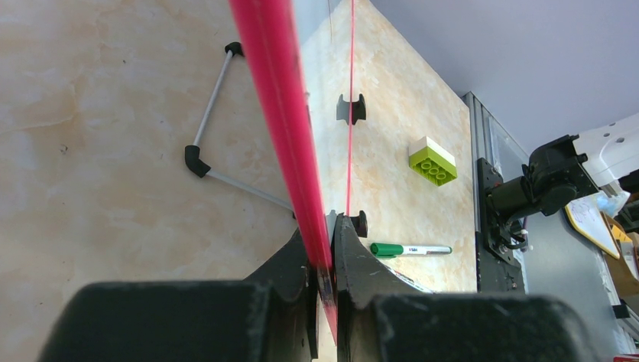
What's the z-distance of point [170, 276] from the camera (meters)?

0.211

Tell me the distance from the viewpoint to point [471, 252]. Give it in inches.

18.1

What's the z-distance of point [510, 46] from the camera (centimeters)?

66.5

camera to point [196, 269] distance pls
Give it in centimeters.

22.3

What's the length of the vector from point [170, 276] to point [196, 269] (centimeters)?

1.8

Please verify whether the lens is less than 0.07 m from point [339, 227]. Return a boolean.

False

